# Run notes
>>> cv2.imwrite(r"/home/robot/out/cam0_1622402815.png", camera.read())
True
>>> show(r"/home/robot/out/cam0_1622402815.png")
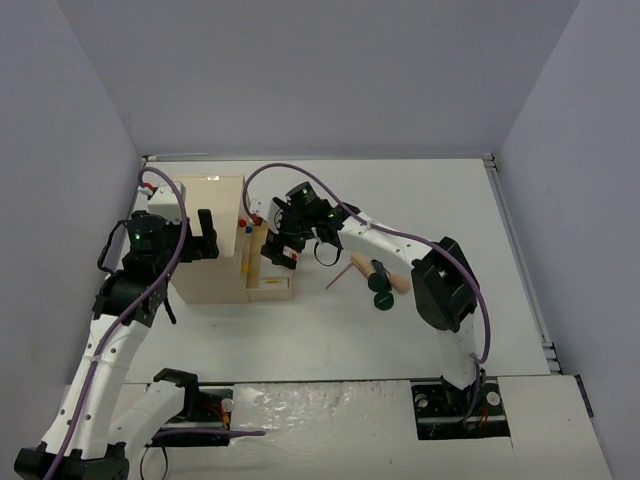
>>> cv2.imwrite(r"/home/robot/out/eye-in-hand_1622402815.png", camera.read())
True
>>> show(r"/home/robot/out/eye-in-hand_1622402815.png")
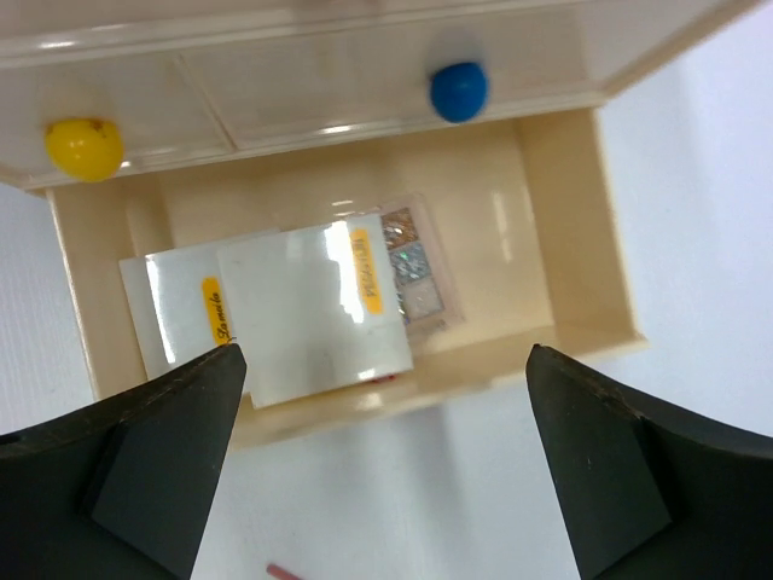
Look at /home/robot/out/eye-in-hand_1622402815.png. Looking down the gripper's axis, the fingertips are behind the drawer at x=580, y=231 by 9.2 centimetres.
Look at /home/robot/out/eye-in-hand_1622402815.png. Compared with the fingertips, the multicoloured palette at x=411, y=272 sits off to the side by 1.5 centimetres to the right.
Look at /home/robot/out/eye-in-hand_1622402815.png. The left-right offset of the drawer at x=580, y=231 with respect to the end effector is 9.6 centimetres to the right.
